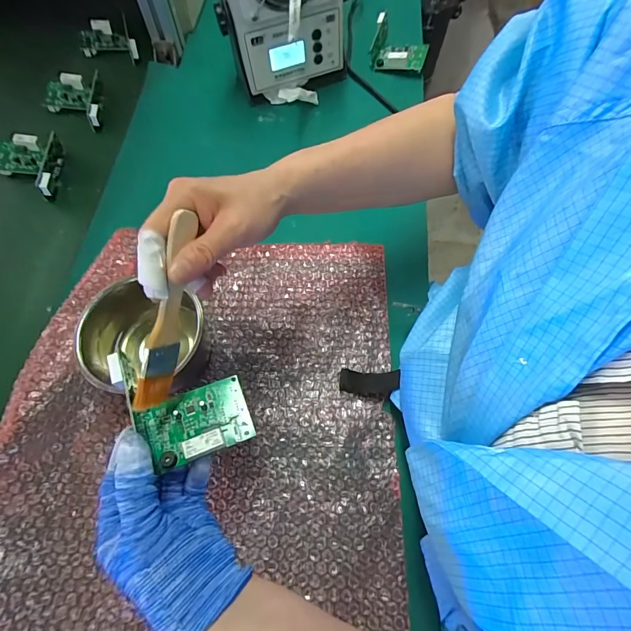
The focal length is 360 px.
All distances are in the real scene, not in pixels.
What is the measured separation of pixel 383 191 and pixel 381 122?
5.7 cm

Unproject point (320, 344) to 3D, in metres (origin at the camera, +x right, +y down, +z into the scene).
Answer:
(0.006, 0.033, 0.421)

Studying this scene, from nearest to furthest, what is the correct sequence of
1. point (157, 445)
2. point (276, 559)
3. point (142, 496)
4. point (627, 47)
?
point (627, 47), point (142, 496), point (157, 445), point (276, 559)

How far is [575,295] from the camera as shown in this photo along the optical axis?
6.92 inches

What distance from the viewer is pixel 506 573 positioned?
0.171 m

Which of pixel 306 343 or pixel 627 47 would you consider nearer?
pixel 627 47

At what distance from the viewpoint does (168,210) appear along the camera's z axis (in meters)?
0.243

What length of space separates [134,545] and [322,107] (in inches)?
23.31

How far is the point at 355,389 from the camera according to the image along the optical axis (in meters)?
0.389

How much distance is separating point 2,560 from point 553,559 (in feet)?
1.432

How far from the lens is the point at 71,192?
52.3cm

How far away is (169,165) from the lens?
0.572 metres

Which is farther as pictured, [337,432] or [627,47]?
[337,432]

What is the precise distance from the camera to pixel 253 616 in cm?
22.8

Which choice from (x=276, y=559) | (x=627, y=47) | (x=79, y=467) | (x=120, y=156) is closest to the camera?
(x=627, y=47)

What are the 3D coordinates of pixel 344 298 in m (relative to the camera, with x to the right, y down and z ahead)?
(0.036, -0.021, 0.441)

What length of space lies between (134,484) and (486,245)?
28.2cm

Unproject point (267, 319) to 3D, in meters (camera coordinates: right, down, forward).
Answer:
(-0.057, 0.004, 0.432)

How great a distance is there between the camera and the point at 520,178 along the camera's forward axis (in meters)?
0.230

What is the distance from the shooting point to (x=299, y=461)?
1.211 ft

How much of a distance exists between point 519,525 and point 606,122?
211 millimetres

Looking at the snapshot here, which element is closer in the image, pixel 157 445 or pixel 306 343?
pixel 157 445

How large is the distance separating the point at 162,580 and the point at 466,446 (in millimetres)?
196
